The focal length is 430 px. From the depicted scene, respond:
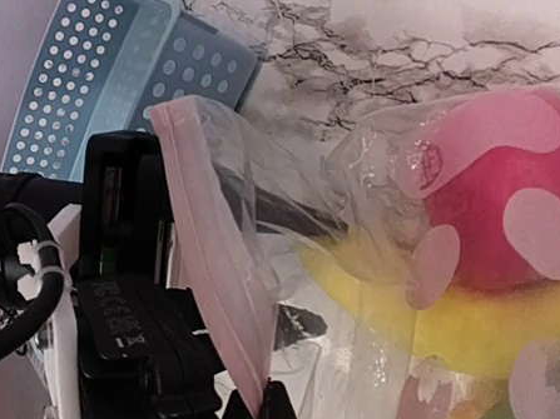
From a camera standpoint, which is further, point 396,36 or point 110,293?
point 396,36

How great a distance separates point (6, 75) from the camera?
578mm

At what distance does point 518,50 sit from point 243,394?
0.204m

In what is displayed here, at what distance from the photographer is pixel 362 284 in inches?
9.28

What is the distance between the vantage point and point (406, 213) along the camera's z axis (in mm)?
228

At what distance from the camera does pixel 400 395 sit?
21.7 centimetres

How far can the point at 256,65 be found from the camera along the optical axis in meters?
0.291

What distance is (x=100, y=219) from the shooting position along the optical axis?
0.449 feet

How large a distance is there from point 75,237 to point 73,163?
33.4 centimetres

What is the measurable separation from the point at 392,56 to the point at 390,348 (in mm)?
163

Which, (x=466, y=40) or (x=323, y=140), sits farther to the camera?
(x=323, y=140)

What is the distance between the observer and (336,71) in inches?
9.95

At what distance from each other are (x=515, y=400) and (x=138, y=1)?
0.446m

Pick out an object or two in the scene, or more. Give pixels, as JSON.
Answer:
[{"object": "red fruit", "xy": [515, 185]}]

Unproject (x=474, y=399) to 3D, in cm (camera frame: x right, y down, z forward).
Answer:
(10.2, 9.9, 19.6)

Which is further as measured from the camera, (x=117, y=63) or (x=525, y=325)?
(x=117, y=63)

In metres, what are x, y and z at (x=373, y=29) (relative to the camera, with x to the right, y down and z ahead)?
(0.058, -0.106, 0.239)

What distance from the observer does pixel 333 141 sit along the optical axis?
0.824ft
